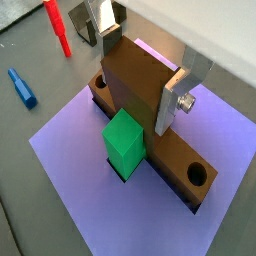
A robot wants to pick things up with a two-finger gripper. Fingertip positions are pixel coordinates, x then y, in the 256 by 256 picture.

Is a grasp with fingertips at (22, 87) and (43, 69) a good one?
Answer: No

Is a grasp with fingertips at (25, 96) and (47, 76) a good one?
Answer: No

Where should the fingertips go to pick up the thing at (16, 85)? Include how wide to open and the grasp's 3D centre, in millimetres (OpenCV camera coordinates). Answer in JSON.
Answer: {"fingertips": [[17, 104], [36, 87]], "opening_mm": 45, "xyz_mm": [-203, -52, 323]}

